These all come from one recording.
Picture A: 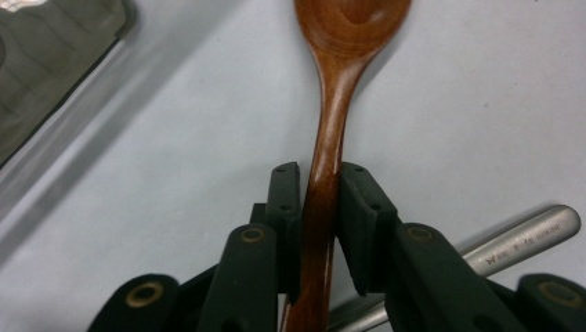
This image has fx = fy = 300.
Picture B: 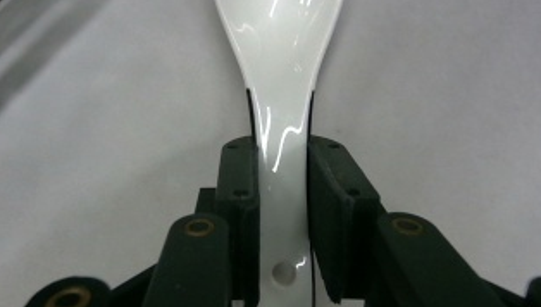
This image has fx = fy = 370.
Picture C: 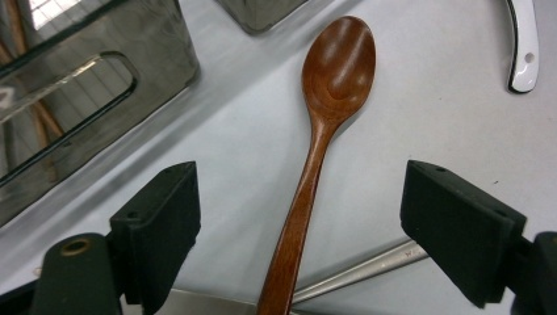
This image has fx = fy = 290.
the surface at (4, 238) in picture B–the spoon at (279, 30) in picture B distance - 92 mm.
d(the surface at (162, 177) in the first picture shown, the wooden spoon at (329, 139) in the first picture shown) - 64 mm.
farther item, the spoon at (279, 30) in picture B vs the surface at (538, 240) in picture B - The surface at (538, 240) in picture B.
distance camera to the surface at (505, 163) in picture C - 172 mm.
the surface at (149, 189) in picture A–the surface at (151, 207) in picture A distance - 7 mm.
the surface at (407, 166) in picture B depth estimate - 125 mm.
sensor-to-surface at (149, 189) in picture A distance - 110 mm.
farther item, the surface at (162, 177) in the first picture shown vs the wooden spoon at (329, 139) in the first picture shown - The surface at (162, 177) in the first picture shown.
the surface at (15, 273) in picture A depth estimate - 108 mm.
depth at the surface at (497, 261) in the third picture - 65 mm.
